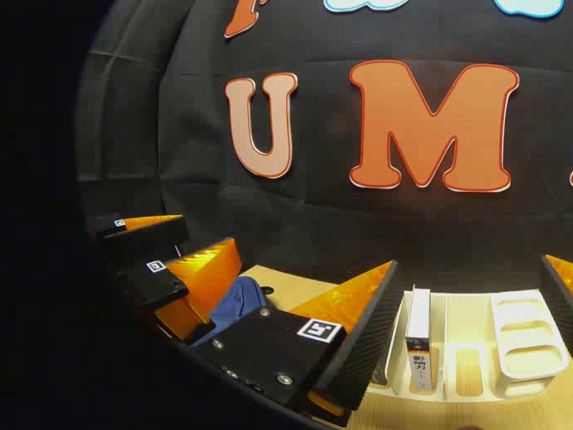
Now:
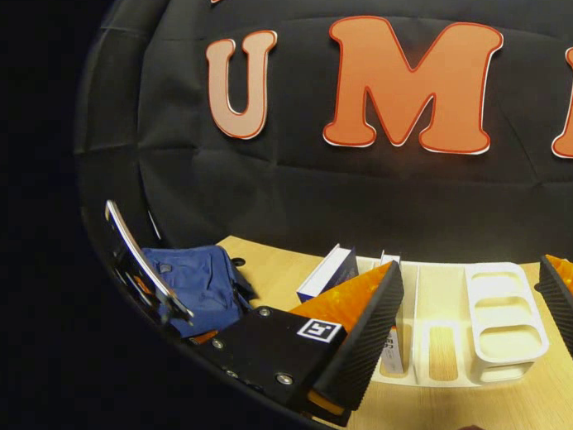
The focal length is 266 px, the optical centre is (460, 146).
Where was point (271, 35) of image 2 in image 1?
[291, 78]
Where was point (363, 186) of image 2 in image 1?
[390, 222]
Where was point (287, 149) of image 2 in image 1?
[314, 188]
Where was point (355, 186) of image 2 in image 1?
[383, 223]
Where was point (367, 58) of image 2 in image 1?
[388, 103]
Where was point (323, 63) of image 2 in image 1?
[345, 106]
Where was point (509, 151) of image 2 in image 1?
[529, 185]
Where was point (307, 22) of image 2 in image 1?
[325, 65]
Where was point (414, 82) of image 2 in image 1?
[436, 126]
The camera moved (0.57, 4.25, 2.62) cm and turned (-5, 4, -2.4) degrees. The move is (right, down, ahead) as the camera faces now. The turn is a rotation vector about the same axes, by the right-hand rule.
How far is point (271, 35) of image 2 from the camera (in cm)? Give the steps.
Match in image 1: (291, 78)
Lens distortion: too large to triangulate
Estimated depth ≈ 43.9 cm
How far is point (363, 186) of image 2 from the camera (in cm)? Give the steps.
Match in image 1: (390, 222)
Lens distortion: too large to triangulate
Estimated depth ≈ 55.6 cm
